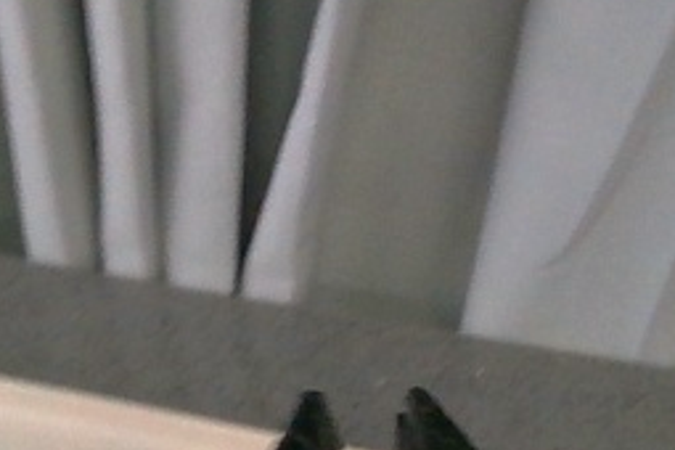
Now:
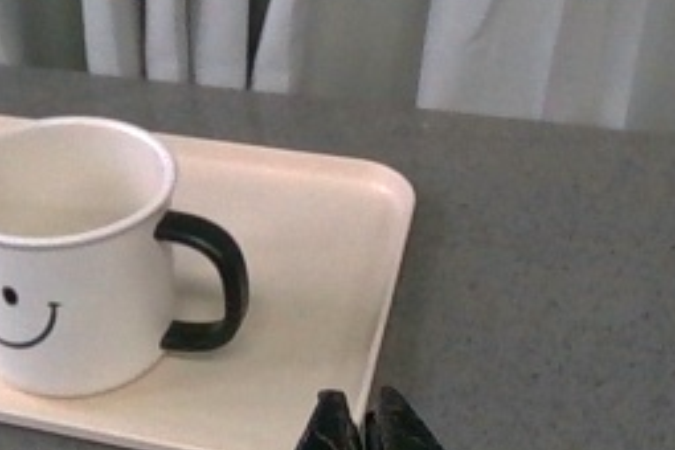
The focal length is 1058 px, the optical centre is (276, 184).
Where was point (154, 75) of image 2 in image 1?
[113, 269]
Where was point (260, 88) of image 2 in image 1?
[254, 296]
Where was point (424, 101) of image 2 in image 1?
[475, 326]
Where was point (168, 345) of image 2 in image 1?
out of view
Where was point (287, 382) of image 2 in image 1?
out of view
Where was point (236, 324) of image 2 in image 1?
out of view
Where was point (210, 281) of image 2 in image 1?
out of view
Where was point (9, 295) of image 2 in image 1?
out of view
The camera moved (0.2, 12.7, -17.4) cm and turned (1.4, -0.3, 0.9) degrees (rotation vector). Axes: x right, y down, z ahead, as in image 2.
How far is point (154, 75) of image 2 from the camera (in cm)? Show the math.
Match in image 1: (113, 269)
Lens distortion: small
Corrected for the turn = (113, 269) rotated by (-1.4, 0.3, -0.9) degrees = (120, 298)
Parallax in y = 298 - 75 = 223 px
Pixels from centre = 298 - 184 = 114 px
Depth = (focal length * move down - pixels from centre * move ahead) / parallax = (1058 * 12.7 - 114 * (-17.4)) / 223 = (13436.6 - (-1983.6)) / 223 = 15420.2 / 223 = 69.1 cm
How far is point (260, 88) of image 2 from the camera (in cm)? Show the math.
Match in image 1: (254, 296)
Lens distortion: small
Corrected for the turn = (254, 296) rotated by (-1.4, 0.3, -0.9) degrees = (261, 322)
Parallax in y = 322 - 88 = 234 px
Pixels from centre = 322 - 184 = 138 px
Depth = (focal length * move down - pixels from centre * move ahead) / parallax = (1058 * 12.7 - 138 * (-17.4)) / 234 = (13436.6 - (-2401.2)) / 234 = 15837.8 / 234 = 67.7 cm
